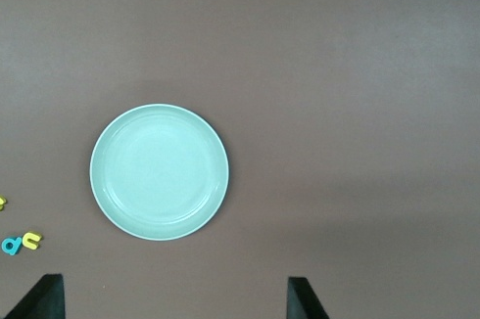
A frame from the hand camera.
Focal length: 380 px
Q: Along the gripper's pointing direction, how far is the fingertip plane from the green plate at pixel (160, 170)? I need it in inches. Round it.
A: About 16 in.
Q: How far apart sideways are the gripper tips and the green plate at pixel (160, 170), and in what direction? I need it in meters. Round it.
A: Left: 0.05 m.
